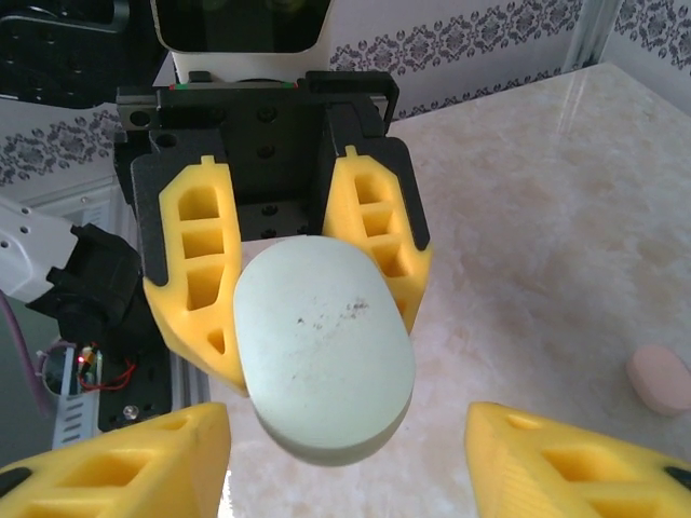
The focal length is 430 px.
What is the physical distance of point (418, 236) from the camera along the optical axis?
13.1cm

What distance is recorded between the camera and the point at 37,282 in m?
0.33

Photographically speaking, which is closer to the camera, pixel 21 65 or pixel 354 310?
pixel 354 310

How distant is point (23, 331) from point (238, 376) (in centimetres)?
54.6

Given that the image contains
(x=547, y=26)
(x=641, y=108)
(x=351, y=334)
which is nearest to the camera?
(x=351, y=334)

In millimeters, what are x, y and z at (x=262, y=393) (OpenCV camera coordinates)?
(-18, 28, 92)

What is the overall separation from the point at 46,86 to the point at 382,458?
0.35 meters

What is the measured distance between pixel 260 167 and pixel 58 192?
63.7 centimetres

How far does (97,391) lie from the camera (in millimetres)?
443

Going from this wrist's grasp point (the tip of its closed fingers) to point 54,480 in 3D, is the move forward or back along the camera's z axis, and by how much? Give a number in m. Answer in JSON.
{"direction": "back", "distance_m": 0.032}

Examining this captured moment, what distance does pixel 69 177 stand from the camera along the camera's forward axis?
643 mm

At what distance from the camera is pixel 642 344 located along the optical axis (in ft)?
1.33

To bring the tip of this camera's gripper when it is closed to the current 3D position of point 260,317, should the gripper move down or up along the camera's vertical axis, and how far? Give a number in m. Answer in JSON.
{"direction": "up", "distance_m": 0.022}

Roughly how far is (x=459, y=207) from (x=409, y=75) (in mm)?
280

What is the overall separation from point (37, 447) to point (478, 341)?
1.490 feet

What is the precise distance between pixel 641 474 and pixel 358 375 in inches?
2.04

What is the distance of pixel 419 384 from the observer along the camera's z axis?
408 mm

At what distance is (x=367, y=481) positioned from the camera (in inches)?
14.26

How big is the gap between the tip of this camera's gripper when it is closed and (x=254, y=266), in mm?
46

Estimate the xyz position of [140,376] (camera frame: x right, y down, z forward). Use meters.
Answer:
(-0.213, 0.117, 0.439)

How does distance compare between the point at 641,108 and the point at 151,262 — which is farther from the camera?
the point at 641,108

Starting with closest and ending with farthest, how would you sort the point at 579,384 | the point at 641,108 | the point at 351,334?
the point at 351,334 < the point at 579,384 < the point at 641,108

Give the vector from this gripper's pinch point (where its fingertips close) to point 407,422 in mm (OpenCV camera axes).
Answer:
(56, 111, 296)

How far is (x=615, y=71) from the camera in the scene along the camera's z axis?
0.67 metres

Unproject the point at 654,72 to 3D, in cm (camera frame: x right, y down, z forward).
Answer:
(46.5, -28.7, 63.2)

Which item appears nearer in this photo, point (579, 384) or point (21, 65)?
point (21, 65)

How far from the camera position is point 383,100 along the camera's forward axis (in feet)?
0.52
